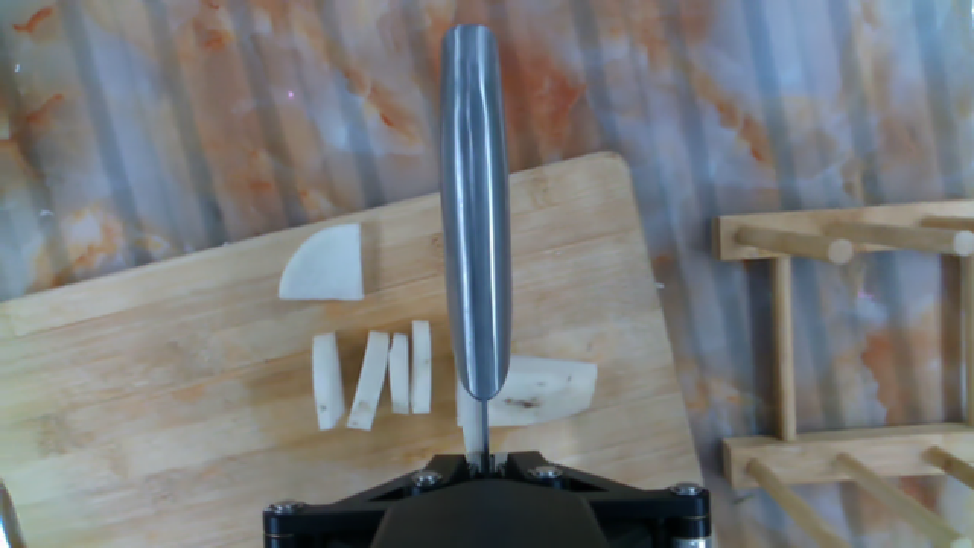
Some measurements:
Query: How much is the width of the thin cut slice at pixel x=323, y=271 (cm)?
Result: 3.3
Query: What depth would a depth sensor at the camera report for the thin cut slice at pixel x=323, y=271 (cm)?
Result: 32.0
